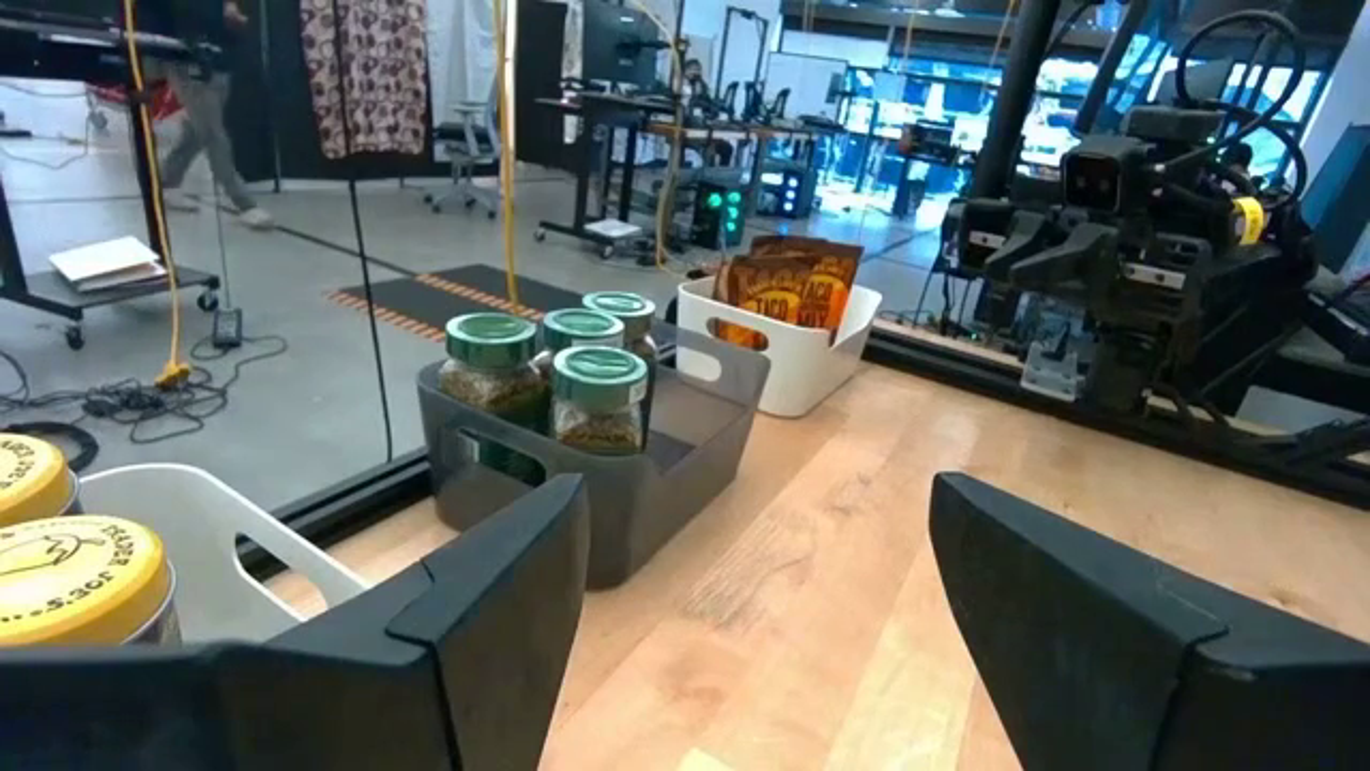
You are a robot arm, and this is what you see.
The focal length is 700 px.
To fit around the green lid @ (493,343), the fingers should spread 4.1 cm.
The depth of the green-lidded spice jar @ (626,307) is 41.3 cm.
